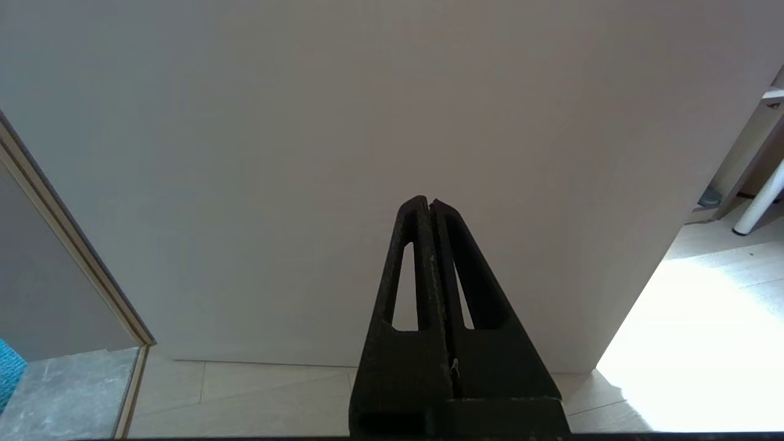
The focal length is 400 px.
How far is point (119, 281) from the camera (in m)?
0.712
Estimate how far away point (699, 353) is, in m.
0.912
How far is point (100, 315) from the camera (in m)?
0.806
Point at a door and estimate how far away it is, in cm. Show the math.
Location: (306, 154)
Opposite edges: (54, 186), (704, 186)
Size in pixels = 704 - 54 = 650 px
True size ≈ 93.4 cm
Distance = focal length * true size / size in pixels = 400 * 93.4 / 650 = 57.5 cm
